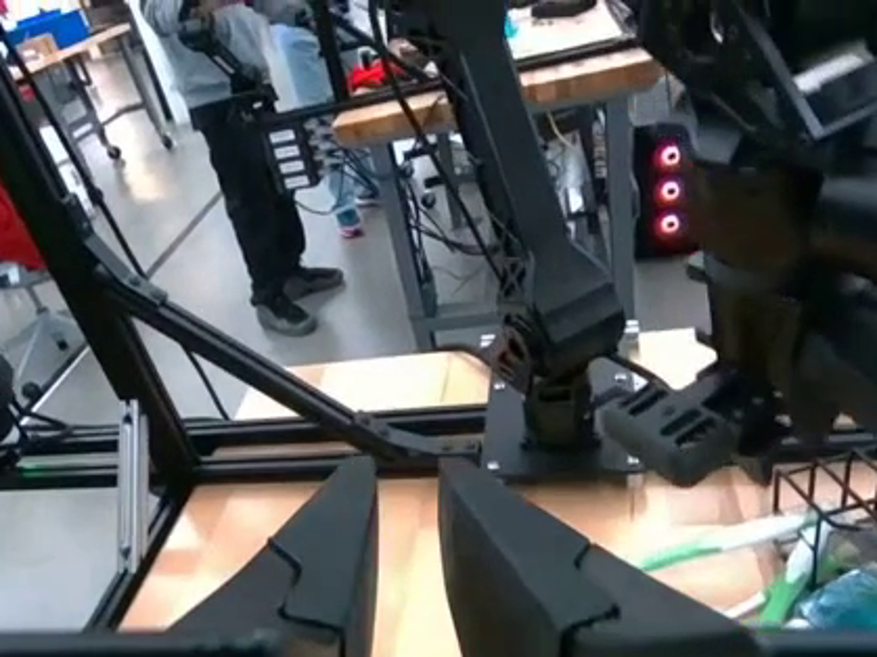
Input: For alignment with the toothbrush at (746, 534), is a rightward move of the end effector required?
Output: Yes.
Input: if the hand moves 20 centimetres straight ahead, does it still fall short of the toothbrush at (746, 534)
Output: Yes.
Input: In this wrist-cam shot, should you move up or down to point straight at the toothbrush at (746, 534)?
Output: Down.
